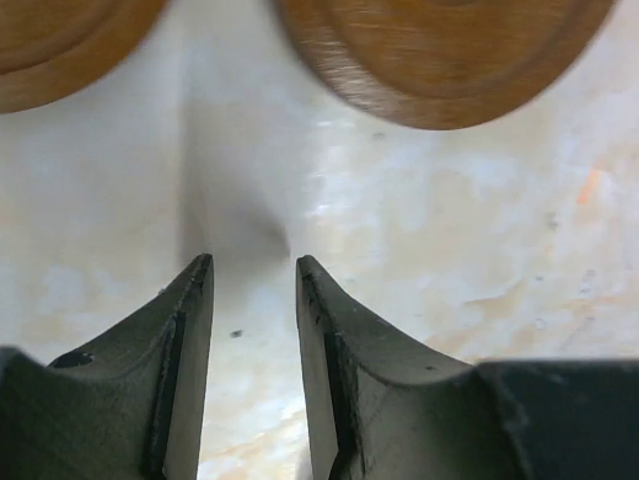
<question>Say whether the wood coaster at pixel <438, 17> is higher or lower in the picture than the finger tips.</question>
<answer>In the picture, the wood coaster at pixel <438, 17> appears higher than the finger tips.</answer>
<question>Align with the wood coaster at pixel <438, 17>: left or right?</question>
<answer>Hmm, right.</answer>
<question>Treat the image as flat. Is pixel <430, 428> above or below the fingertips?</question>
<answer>In the image, pixel <430, 428> is below the fingertips.</answer>
